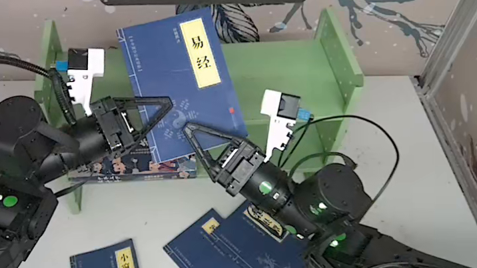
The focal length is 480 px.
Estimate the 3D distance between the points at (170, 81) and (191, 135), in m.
0.08
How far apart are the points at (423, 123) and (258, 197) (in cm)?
74.9
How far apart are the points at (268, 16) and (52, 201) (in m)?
0.76
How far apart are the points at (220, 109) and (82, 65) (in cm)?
18.6
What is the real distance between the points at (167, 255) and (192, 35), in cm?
46.4
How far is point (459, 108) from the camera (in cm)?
113.5
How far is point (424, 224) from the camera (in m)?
0.98
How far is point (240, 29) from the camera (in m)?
1.16
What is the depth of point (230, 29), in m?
1.16
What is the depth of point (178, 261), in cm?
92.1
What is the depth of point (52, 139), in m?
0.52
